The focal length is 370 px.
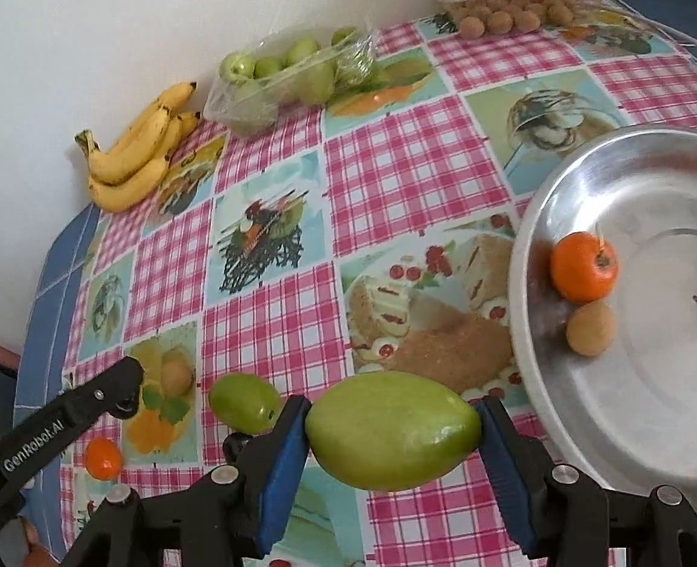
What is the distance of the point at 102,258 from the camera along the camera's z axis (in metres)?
0.43

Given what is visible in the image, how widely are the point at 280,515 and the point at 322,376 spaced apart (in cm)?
14.3

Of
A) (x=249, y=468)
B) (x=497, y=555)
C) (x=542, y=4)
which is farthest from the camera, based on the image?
(x=542, y=4)

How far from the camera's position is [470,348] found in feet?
0.62

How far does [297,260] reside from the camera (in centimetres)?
26.5

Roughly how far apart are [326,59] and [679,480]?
392mm

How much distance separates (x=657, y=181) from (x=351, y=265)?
0.693 feet

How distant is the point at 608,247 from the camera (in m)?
0.15

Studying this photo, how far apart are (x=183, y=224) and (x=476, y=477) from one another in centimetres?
34.4

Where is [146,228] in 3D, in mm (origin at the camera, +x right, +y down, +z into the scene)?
(-241, -68, 392)

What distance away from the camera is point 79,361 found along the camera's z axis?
1.200 ft

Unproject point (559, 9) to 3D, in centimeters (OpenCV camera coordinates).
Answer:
(20.2, -29.0, 25.8)

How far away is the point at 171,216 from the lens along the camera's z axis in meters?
0.37

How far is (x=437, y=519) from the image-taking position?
0.508 ft

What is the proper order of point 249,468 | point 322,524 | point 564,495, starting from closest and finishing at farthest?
1. point 564,495
2. point 249,468
3. point 322,524

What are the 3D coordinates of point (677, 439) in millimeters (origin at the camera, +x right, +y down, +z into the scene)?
(160, 75, 116)

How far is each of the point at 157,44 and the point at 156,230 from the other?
257mm

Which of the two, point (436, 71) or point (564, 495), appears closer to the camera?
point (564, 495)

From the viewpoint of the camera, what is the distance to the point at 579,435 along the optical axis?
127 millimetres

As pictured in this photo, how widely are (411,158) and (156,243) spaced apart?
0.28 meters

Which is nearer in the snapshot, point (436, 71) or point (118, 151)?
point (436, 71)

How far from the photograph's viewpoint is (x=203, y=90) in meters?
0.43

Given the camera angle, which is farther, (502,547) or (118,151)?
(118,151)
